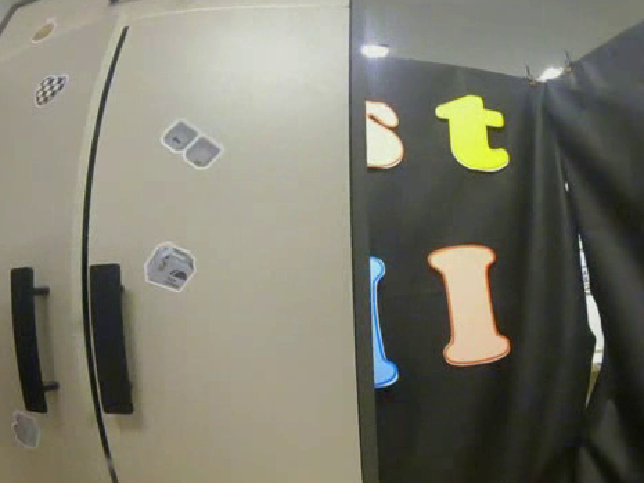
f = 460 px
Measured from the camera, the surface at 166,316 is 35.2 cm away.
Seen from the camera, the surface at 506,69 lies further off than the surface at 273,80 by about 88.8 cm.
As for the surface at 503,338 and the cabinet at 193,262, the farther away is the surface at 503,338.
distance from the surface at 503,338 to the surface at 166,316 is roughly 87.3 cm
